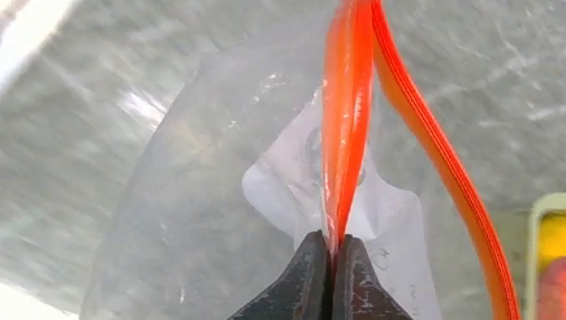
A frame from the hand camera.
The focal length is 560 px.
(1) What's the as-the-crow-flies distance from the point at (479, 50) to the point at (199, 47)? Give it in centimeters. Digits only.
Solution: 21
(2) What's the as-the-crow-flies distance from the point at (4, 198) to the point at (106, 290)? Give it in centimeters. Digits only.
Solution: 9
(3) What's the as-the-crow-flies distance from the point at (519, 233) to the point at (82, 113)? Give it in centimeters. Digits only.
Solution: 30
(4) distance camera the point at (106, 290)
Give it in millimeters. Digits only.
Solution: 386
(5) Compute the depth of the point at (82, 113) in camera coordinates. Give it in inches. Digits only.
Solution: 15
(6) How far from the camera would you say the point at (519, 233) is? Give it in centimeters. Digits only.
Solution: 36
